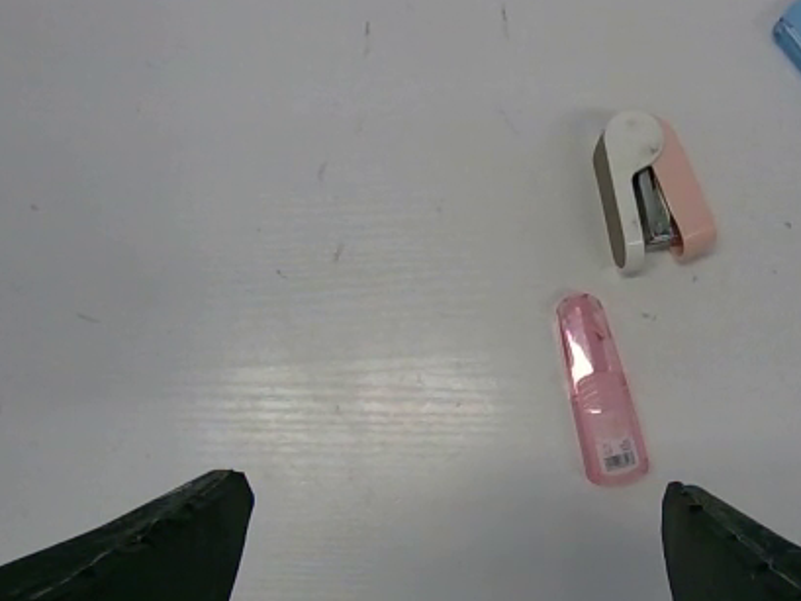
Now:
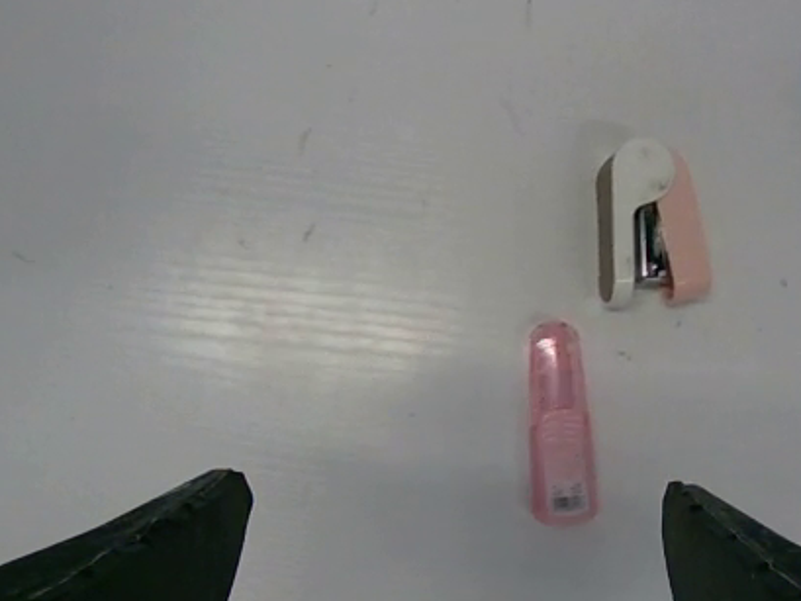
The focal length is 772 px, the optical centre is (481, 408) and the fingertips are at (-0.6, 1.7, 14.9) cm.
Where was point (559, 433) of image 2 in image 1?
[599, 396]
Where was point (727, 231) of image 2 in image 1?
[724, 187]
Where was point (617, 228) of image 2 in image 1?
[619, 195]
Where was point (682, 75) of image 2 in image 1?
[655, 53]
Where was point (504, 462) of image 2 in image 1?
[551, 434]
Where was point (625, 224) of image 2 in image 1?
[625, 190]
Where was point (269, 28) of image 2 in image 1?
[277, 82]
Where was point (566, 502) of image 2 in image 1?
[618, 459]
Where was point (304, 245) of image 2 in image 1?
[335, 265]
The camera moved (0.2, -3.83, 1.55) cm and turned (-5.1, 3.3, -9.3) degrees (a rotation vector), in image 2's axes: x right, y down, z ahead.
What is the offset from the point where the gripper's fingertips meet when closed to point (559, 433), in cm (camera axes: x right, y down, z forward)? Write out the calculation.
In image 1: (599, 396)
Lens distortion: small
Corrected for the turn = (599, 396) rotated by (5.1, -3.3, 9.3) degrees = (560, 343)
Shift in y = 343 - 433 = -90 px
Pixels from centre = 343 - 408 = -65 px
Depth = (focal length * move down - pixels from centre * move ahead) / shift = (772 * (-3.83) - (-65) * 1.55) / (-90) = (-2956.76 - (-100.75)) / (-90) = -2856.01 / (-90) = 31.7 cm
Right of the camera = (x - centre x) * depth / focal length = (559 - 481) * 31.7 / 772 = 3.2 cm
Down from the camera = (y - centre y) * depth / focal length = (433 - 408) * 31.7 / 772 = 1.0 cm
From the fingertips = (right, down, depth) - fingertips = (3.2, 1.0, 31.7) - (-0.6, 1.7, 14.9) = (3.8, -0.7, 16.8) cm
Between the fingers? no
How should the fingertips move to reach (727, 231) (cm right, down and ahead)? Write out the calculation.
In image 1: (724, 187)
Lens distortion: small
Corrected for the turn = (724, 187) rotated by (5.1, -3.3, 9.3) degrees = (720, 155)
Shift in y = 155 - 231 = -76 px
Pixels from centre = 155 - 408 = -253 px
Depth = (focal length * move down - pixels from centre * move ahead) / shift = (772 * (-3.83) - (-253) * 1.55) / (-76) = (-2956.76 - (-392.15)) / (-76) = -2564.61 / (-76) = 33.7 cm
Right of the camera = (x - centre x) * depth / focal length = (727 - 481) * 33.7 / 772 = 10.7 cm
Down from the camera = (y - centre y) * depth / focal length = (231 - 408) * 33.7 / 772 = -7.7 cm
From the fingertips = (right, down, depth) - fingertips = (10.7, -7.7, 33.7) - (-0.6, 1.7, 14.9) = (11.3, -9.4, 18.8) cm
Between the fingers? no
